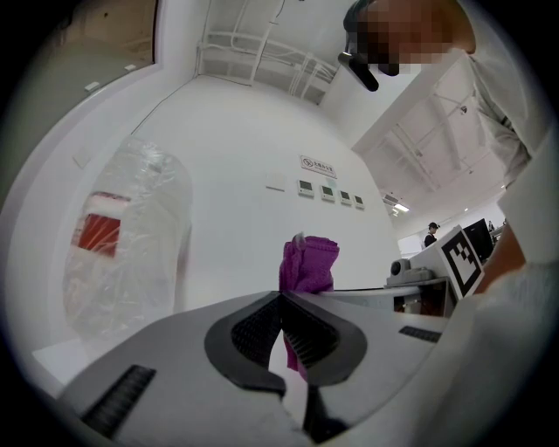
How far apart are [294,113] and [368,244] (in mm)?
1332

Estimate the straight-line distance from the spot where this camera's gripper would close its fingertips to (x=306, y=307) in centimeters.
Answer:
3.3

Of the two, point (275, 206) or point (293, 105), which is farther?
point (293, 105)

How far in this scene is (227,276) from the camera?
0.375m

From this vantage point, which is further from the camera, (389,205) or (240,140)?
(389,205)

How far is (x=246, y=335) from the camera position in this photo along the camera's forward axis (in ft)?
0.213

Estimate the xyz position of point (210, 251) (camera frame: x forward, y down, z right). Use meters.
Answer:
(0.383, 0.093, -0.226)

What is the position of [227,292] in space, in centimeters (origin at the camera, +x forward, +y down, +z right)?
(35.7, 21.1, -16.4)

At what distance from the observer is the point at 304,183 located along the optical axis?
0.664 meters

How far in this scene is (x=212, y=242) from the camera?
39.8cm

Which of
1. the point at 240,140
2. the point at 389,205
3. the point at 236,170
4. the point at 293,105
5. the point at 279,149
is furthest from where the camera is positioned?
the point at 389,205

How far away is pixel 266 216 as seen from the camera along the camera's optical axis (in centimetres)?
51.1

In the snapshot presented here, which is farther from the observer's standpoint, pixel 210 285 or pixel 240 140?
pixel 240 140

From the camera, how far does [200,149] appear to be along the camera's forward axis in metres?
0.520

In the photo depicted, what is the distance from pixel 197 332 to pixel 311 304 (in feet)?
0.229

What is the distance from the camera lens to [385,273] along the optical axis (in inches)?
25.80

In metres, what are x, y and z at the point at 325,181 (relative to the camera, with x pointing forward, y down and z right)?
(0.748, -0.250, 0.263)

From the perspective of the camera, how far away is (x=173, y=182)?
218 mm

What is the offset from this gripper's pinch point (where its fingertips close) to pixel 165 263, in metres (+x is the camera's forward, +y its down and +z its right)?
(0.078, 0.020, -0.218)

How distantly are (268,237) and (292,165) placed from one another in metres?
0.441

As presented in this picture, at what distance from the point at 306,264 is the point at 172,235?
25.6 cm

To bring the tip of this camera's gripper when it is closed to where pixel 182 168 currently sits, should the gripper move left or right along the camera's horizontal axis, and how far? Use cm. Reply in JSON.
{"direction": "left", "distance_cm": 24.6}

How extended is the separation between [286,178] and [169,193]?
515 mm

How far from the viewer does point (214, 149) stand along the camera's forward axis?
21.58 inches

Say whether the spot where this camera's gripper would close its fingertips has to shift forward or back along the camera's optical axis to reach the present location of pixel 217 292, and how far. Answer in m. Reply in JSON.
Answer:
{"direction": "forward", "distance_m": 0.234}

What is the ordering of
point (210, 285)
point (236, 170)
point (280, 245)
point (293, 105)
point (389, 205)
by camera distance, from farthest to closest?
point (389, 205) > point (293, 105) > point (236, 170) > point (280, 245) > point (210, 285)

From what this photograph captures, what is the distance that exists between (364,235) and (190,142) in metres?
1.064
